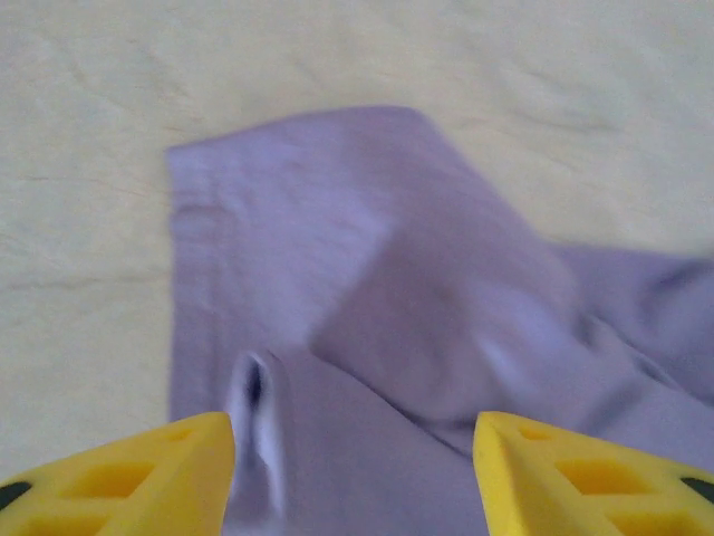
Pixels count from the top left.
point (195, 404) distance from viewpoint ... 19.6 cm
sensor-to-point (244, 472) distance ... 17.3 cm
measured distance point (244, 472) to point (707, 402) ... 22.3 cm
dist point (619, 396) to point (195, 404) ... 19.4 cm
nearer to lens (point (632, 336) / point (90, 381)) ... Point (90, 381)
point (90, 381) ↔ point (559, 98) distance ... 27.5 cm
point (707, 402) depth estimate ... 21.5 cm
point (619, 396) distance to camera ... 20.0 cm
